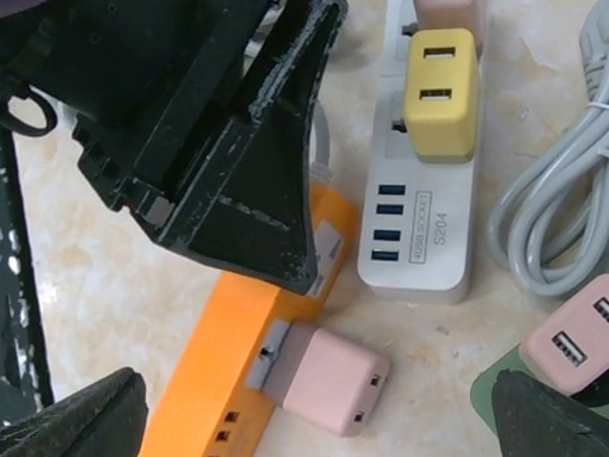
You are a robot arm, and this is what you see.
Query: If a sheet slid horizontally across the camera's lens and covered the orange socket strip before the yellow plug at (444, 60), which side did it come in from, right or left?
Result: left
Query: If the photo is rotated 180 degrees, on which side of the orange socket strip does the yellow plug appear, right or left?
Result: left
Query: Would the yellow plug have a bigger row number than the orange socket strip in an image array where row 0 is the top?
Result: no
